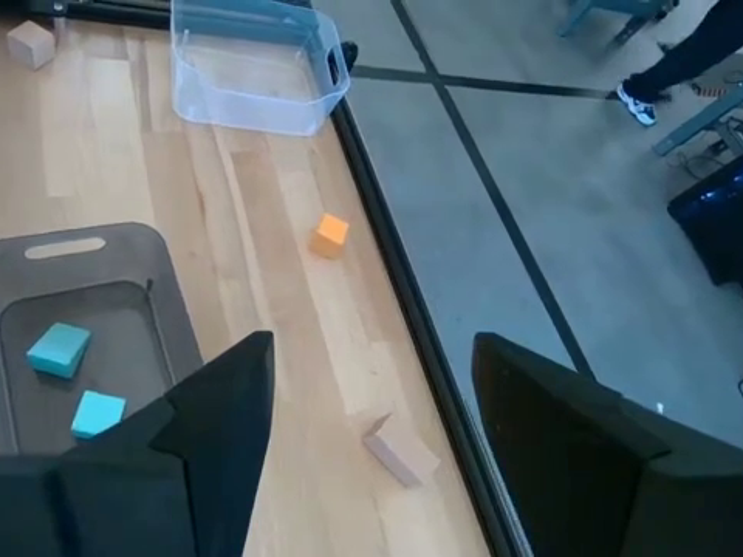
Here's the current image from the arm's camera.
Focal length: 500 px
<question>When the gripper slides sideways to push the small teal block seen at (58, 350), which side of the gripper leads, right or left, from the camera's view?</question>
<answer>left</answer>
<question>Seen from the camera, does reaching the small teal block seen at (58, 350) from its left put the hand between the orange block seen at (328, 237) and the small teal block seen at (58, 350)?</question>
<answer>no</answer>
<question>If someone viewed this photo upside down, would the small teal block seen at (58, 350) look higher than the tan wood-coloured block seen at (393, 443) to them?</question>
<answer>no</answer>
